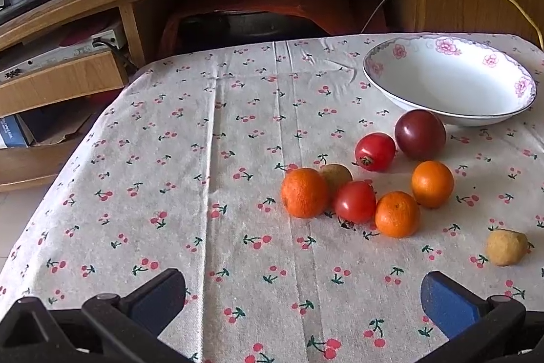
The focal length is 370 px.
(1) The tomato at (375, 150) less wide than 2 in?
Solution: yes
(2) Give the 3D distance separating the cloth at (175, 179) and the tomato at (375, 150). (Unit: inches)
Solution: ~6.5 in
